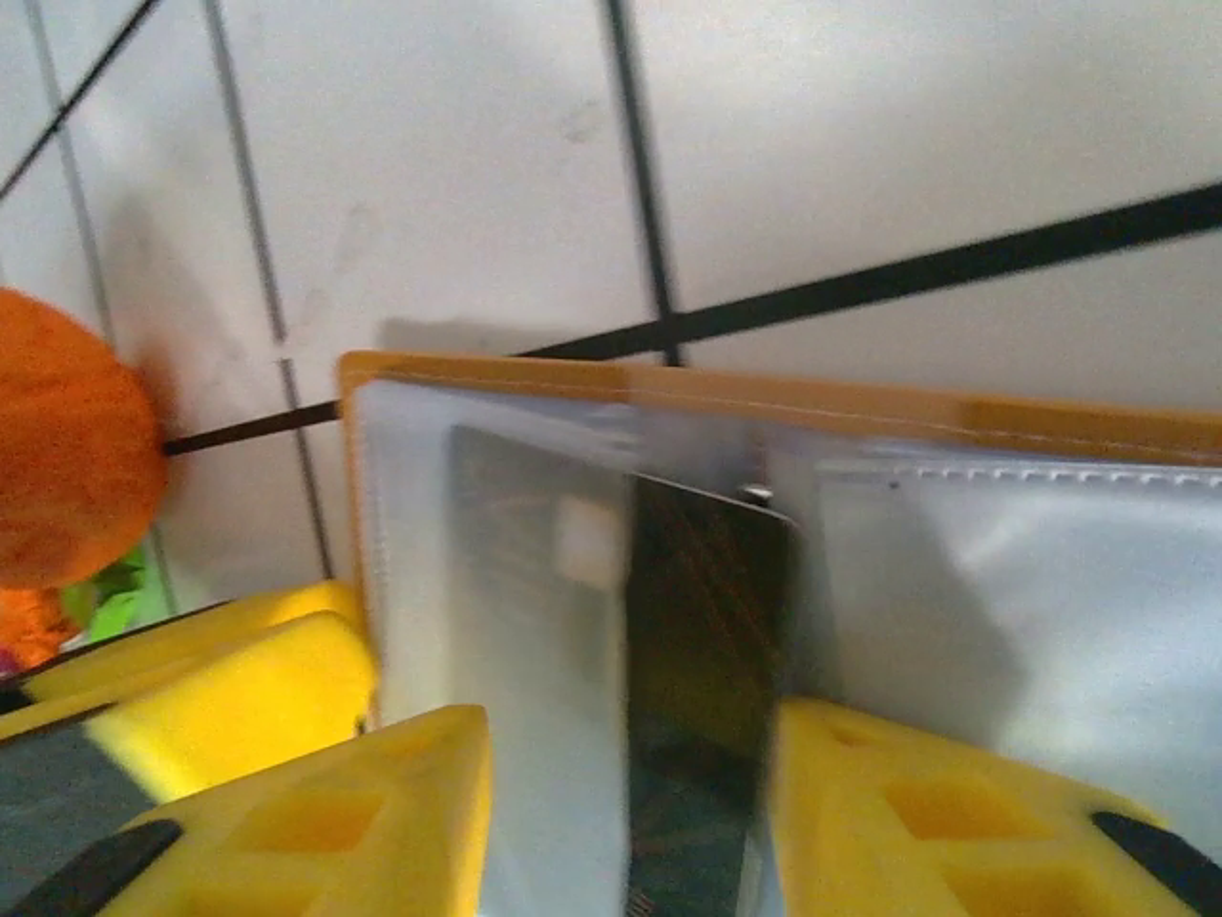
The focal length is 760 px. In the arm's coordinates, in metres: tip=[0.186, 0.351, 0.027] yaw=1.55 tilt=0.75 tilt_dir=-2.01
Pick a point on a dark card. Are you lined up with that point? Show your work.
Dark card: at (705, 633)
Spot straight below the gripper: (660, 723)
Error right in the picture ~ 0.007 m
Error up in the picture ~ 0.014 m
Picture right, in the arm's axes = (cos(yaw), sin(yaw)) = (cos(1.55), sin(1.55)) = (0.021, 1.000)
Picture up, in the arm's axes = (-sin(yaw), cos(yaw)) = (-1.000, 0.021)
Move = error right * picture right + error up * picture up = 0.007 * (0.021, 1.000) + 0.014 * (-1.000, 0.021) = (-0.014, 0.007) m
New position = tip + move = (0.186, 0.351) + (-0.014, 0.007) = (0.172, 0.358) m
Length of the move = sqrt((-0.014)**2 + 0.007**2) = 0.016 m
Lined up (within 0.02 m)? 0.016 < 0.02, so yes
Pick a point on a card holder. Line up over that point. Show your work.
Card holder: at (802, 409)
Spot straight below the gripper: (660, 723)
Error right in the picture ~ 0.016 m
Error up in the picture ~ 0.041 m
Picture right, in the arm's axes = (cos(yaw), sin(yaw)) = (cos(1.55), sin(1.55)) = (0.021, 1.000)
Picture up, in the arm's axes = (-sin(yaw), cos(yaw)) = (-1.000, 0.021)
Move = error right * picture right + error up * picture up = 0.016 * (0.021, 1.000) + 0.041 * (-1.000, 0.021) = (-0.041, 0.017) m
New position = tip + move = (0.186, 0.351) + (-0.041, 0.017) = (0.145, 0.368) m
Length of the move = sqrt((-0.041)**2 + 0.017**2) = 0.044 m
Lined up to begin with (within 0.02 m)? 0.044 >= 0.02, so no
